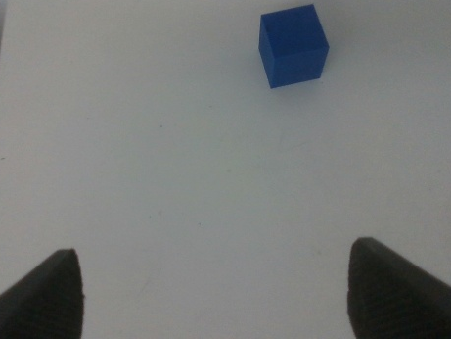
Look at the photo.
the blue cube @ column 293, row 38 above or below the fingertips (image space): above
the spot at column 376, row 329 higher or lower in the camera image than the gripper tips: lower
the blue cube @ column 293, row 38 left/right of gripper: right
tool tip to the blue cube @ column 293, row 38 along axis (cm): 31
